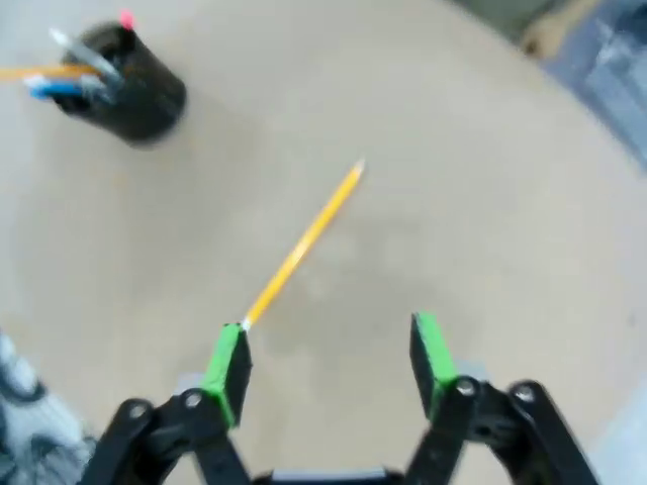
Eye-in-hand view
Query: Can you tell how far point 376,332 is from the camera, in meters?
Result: I'd estimate 0.297 m.
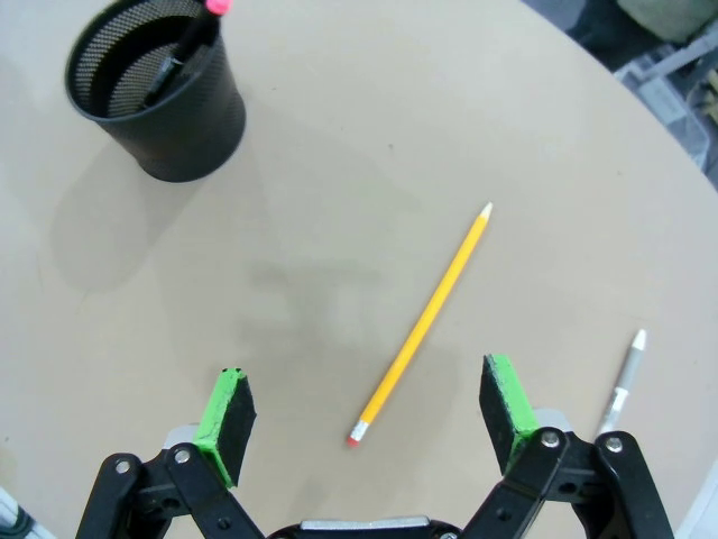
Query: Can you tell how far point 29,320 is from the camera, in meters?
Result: I'd estimate 0.212 m.
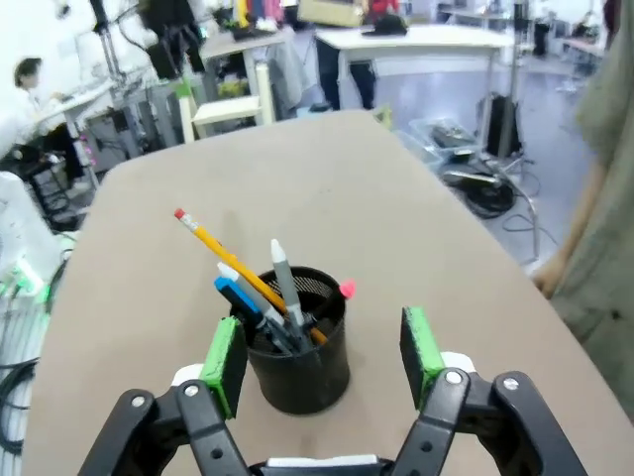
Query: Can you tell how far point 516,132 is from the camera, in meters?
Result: I'd estimate 2.012 m.
